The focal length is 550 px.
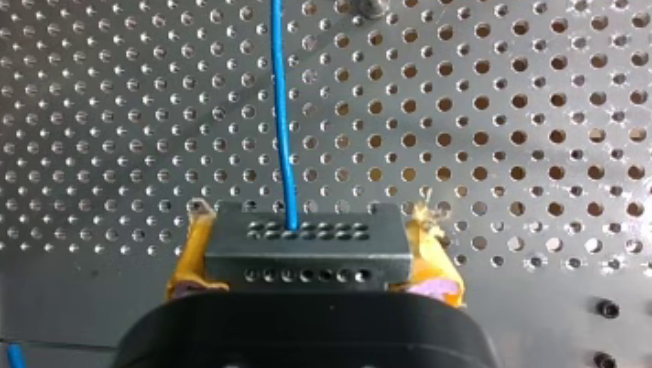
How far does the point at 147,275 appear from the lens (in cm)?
36.4

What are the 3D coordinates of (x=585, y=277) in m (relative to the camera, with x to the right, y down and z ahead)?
(0.143, 0.052, 0.307)

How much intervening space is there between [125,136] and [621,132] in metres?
0.298

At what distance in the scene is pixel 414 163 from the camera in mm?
326

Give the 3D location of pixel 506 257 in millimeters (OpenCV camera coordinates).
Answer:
(102, 42, 316)

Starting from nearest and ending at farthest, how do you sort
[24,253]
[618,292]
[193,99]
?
1. [618,292]
2. [193,99]
3. [24,253]

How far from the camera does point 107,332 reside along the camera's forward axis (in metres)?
0.371

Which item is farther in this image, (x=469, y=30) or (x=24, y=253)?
(x=24, y=253)

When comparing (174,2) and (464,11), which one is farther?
(174,2)

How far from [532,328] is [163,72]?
273mm

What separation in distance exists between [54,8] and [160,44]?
3.33 inches

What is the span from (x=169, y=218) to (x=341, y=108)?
133 millimetres

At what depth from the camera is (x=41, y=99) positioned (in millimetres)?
376

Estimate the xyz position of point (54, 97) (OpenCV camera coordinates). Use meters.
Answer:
(-0.185, -0.058, 0.374)

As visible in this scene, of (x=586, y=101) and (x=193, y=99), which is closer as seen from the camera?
(x=586, y=101)

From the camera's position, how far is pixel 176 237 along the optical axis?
0.358 m

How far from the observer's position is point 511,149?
31.5cm

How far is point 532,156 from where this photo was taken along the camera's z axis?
1.027ft

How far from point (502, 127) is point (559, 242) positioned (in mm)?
71

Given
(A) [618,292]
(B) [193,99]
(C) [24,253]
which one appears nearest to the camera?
(A) [618,292]

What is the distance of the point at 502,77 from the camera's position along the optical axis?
0.316m

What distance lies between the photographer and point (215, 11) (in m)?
0.357

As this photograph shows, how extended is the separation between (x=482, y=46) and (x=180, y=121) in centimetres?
18.9
